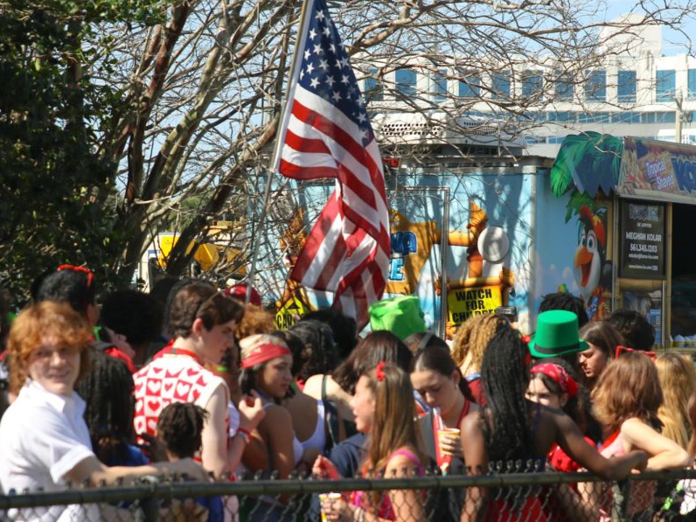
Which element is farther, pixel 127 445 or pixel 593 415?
pixel 593 415

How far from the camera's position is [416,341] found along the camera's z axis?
13.6 m

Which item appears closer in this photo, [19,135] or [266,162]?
[19,135]

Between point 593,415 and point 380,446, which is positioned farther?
point 593,415

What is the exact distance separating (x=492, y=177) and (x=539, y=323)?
1067cm

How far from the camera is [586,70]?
2445 cm

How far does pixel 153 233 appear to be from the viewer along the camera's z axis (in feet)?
78.2

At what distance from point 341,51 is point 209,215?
817cm

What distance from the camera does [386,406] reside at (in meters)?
9.51

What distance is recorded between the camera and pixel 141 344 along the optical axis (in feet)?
39.4

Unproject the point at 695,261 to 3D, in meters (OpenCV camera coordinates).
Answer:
(3.68, 0.00, 28.11)

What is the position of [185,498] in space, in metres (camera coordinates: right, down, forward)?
(-0.48, 0.70, 7.80)

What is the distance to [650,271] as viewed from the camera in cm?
2596

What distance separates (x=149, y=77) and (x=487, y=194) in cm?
316

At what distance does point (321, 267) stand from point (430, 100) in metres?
8.44

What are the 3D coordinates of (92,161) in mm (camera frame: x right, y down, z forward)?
(-1816, -708, 18916)

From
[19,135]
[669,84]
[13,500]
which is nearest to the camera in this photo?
[13,500]

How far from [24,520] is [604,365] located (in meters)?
6.65

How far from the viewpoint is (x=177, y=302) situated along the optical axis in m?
10.5

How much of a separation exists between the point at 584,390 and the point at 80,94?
24.6 feet

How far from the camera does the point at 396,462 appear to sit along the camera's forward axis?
31.0ft

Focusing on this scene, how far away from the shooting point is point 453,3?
23677 millimetres

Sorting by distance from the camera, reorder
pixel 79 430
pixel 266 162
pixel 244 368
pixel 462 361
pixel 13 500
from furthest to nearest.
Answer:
1. pixel 266 162
2. pixel 462 361
3. pixel 244 368
4. pixel 79 430
5. pixel 13 500
